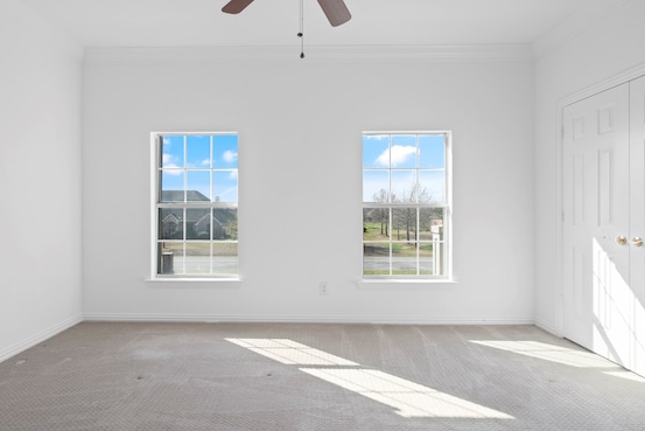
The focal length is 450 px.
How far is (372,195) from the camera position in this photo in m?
4.82

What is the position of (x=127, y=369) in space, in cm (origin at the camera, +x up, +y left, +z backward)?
(-112, 142, -327)

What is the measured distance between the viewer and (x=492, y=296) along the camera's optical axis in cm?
465

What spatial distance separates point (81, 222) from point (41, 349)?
137 centimetres

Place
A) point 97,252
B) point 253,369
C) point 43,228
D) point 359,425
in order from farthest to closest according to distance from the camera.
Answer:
point 97,252 > point 43,228 > point 253,369 > point 359,425

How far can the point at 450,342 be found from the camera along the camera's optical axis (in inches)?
158

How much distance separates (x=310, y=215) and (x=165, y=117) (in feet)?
5.98

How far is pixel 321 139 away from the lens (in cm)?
461

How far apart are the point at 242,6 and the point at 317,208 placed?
90.7 inches

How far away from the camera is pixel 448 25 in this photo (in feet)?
13.1

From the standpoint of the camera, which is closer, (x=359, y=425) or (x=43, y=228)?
(x=359, y=425)

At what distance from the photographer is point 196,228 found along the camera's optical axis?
15.7 feet

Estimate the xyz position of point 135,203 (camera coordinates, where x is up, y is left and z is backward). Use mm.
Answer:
(122, 1938, -4608)

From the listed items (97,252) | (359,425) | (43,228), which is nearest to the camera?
(359,425)

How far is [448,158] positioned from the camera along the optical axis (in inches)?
185

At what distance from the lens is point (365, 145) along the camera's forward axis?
16.0 ft

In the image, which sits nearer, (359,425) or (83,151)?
(359,425)

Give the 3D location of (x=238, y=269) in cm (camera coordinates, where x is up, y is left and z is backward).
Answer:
(-55, 87, -463)

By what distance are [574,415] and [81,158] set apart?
4.69 meters

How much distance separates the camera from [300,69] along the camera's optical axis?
4.60 meters

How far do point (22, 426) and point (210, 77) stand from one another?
11.1ft

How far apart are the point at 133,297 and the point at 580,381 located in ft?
13.1

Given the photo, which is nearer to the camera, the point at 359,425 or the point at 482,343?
the point at 359,425
